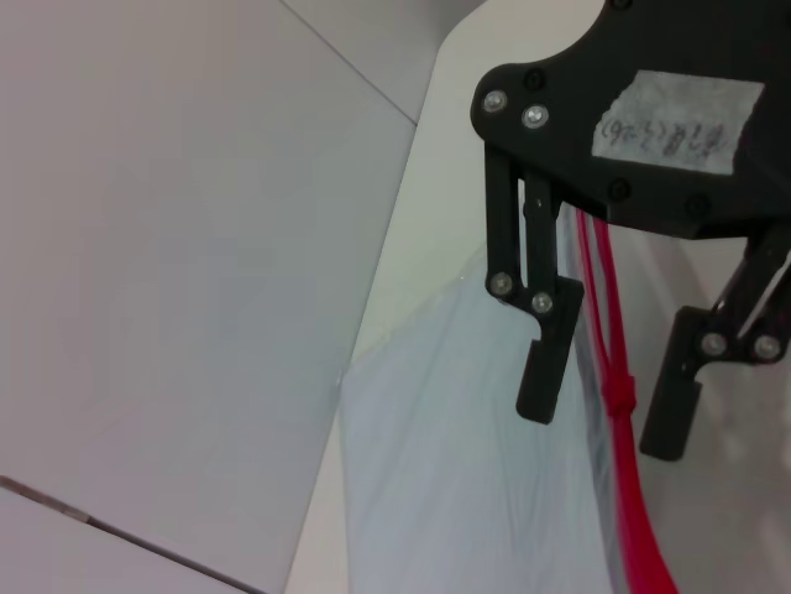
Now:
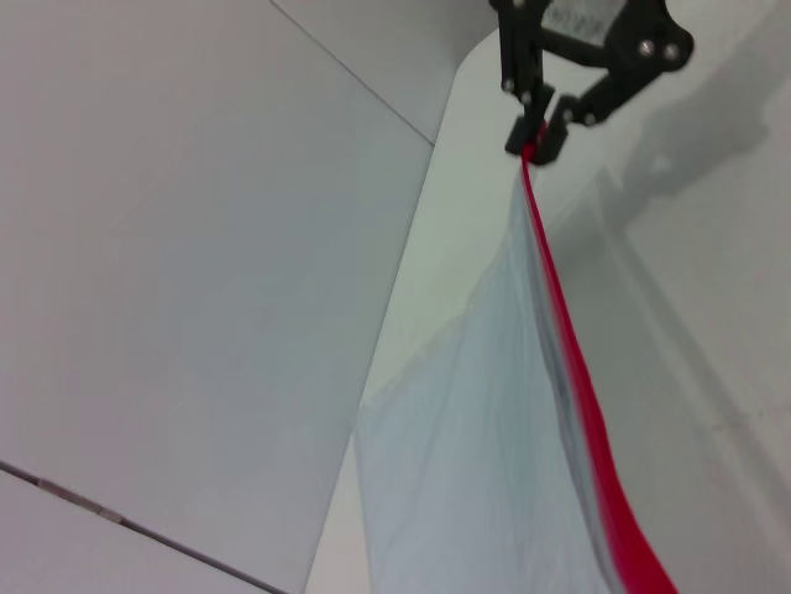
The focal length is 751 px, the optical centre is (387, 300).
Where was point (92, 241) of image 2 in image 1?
[54, 221]
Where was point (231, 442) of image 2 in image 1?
[207, 435]
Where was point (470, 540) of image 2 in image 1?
[463, 536]
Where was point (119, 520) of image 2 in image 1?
[85, 519]
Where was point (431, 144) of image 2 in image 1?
[414, 123]
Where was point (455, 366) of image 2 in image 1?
[443, 354]
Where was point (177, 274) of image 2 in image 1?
[147, 256]
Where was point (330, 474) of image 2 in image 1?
[312, 468]
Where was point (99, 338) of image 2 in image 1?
[63, 324]
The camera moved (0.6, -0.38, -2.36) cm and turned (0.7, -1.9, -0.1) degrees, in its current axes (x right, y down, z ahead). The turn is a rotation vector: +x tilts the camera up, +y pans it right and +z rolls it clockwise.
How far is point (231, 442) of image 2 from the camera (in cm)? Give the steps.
Match in image 1: (207, 435)
Lens distortion: small
With the camera's turn undone = (207, 435) rotated by (-0.7, 1.9, 0.1) degrees = (233, 443)
Disparity in x = 233 - 231 = 2 px, too small to triangulate
Estimated depth ≈ 44.4 cm
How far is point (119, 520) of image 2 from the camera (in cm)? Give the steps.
Match in image 1: (85, 519)
Lens distortion: small
With the camera's turn undone = (85, 519) rotated by (-0.7, 1.9, 0.1) degrees = (112, 526)
Disparity in x = 112 - 119 = -7 px, too small to triangulate
Estimated depth ≈ 38.7 cm
